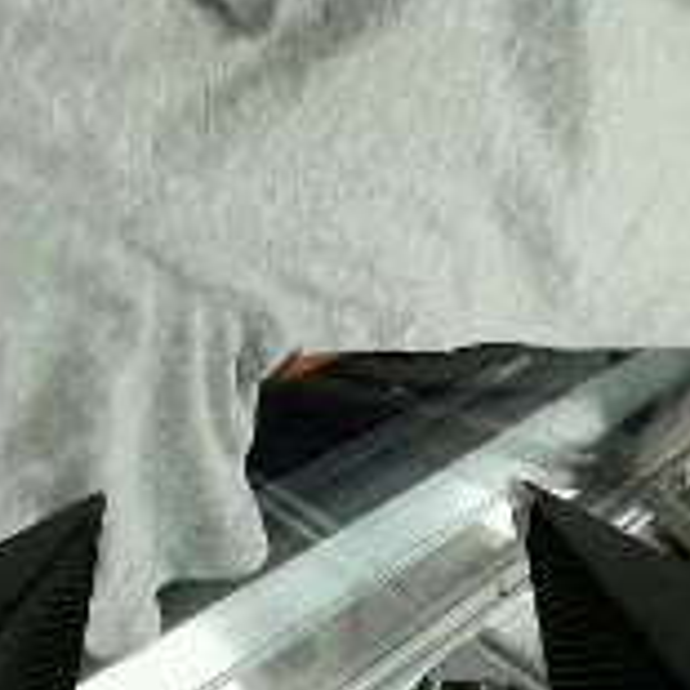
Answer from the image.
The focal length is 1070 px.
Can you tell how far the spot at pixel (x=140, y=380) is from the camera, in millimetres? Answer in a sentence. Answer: Seen from the camera, the spot at pixel (x=140, y=380) lies at a depth of 318 millimetres.
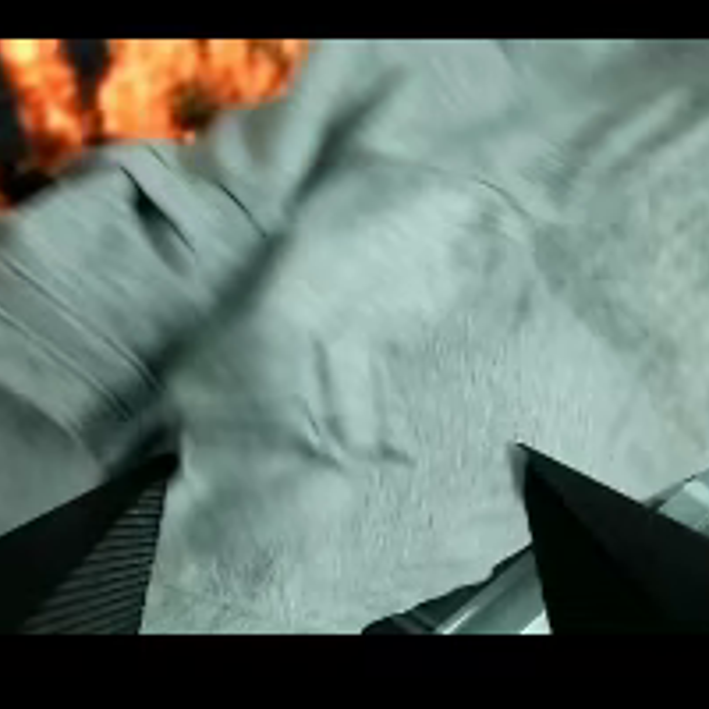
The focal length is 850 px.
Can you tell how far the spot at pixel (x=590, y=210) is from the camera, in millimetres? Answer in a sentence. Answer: Seen from the camera, the spot at pixel (x=590, y=210) lies at a depth of 419 millimetres.
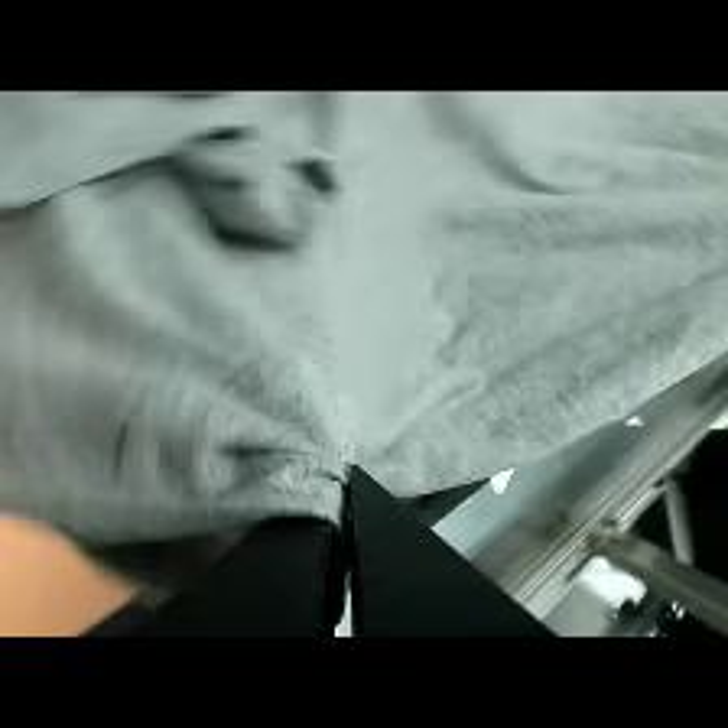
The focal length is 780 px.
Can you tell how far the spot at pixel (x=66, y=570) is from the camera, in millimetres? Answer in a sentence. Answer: Seen from the camera, the spot at pixel (x=66, y=570) lies at a depth of 352 millimetres.
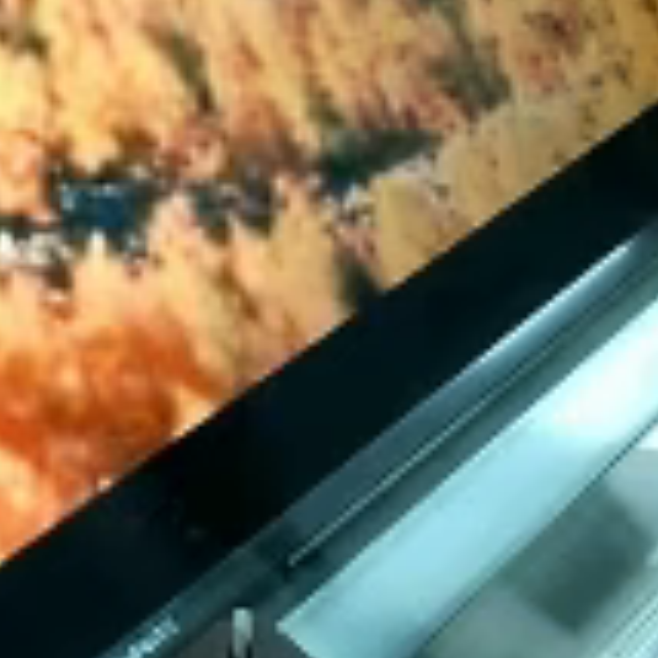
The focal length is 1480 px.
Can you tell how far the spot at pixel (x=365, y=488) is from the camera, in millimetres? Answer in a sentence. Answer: Seen from the camera, the spot at pixel (x=365, y=488) lies at a depth of 525 millimetres.
